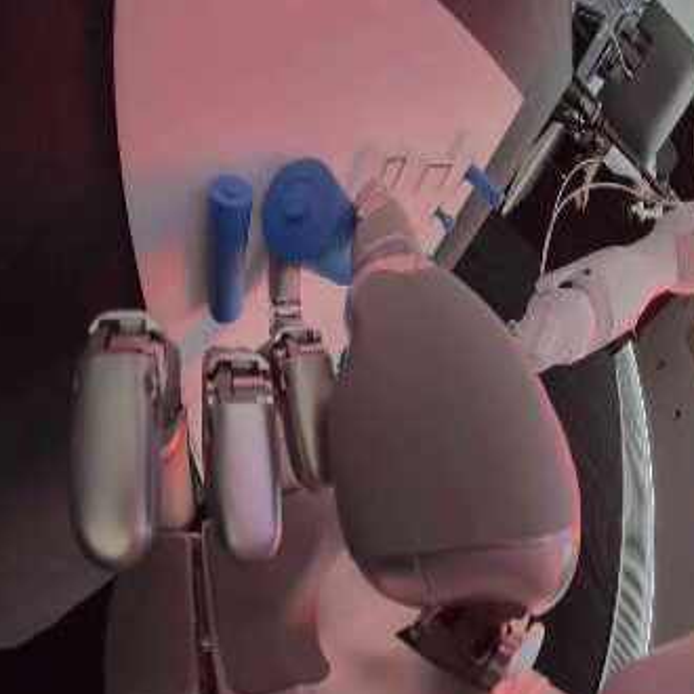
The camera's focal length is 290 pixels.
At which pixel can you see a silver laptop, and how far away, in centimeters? not in the image
i need the depth for the blue cylinder @ (228, 245)
Use centimeters. Digits only. 9
